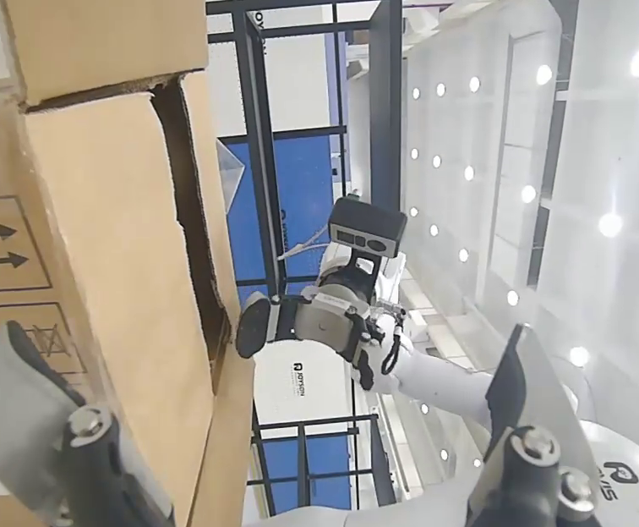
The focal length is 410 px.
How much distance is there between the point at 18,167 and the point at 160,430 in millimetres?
134

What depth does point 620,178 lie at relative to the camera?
4516mm

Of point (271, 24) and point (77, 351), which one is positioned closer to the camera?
point (77, 351)

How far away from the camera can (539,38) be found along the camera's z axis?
18.236 ft

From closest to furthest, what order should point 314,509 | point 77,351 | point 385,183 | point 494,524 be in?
point 494,524 → point 77,351 → point 314,509 → point 385,183

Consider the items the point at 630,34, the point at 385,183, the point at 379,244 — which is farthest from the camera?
the point at 630,34

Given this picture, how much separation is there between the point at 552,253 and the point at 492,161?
5.733ft

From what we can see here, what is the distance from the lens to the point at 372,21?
1065mm

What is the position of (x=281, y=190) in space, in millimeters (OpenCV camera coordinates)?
(-286, -534, 3082)

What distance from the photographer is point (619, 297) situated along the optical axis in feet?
14.775

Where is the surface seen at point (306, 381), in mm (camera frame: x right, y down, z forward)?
(-120, 1081, 3618)

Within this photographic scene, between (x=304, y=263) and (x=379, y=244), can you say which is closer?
(x=379, y=244)

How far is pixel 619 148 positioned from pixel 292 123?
12.688ft

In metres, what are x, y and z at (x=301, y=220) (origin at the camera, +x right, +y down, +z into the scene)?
(-0.140, -0.325, 3.161)

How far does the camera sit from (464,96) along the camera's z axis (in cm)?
689.8

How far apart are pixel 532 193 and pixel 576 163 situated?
781 mm

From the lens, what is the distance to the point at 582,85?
4.954 m

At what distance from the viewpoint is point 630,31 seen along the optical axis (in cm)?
438.3

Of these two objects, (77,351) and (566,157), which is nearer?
(77,351)

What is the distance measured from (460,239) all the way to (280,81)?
5.177m

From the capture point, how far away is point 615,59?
4.548 metres

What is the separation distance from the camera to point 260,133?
113.7 cm
